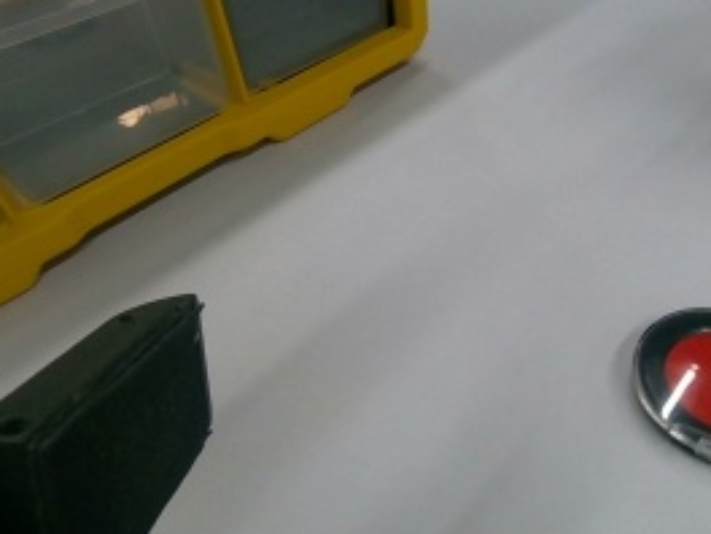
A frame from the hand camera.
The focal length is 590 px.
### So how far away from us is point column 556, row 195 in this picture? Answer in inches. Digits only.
10.8

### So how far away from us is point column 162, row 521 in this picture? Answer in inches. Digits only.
7.3

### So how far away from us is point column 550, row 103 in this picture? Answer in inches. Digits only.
13.1

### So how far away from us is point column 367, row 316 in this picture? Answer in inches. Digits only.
9.3

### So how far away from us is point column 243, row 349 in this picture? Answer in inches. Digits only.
9.1

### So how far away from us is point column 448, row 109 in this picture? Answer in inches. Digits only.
13.4

